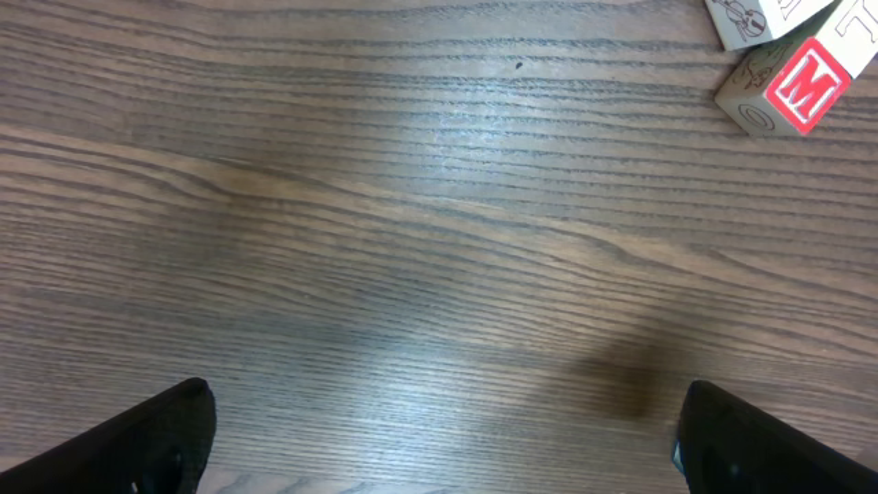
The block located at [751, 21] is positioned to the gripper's right.
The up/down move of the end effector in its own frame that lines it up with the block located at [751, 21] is 76 millimeters up.
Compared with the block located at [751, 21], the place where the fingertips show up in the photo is lower.
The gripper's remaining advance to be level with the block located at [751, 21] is 141 millimeters.
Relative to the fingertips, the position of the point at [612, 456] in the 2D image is lower.
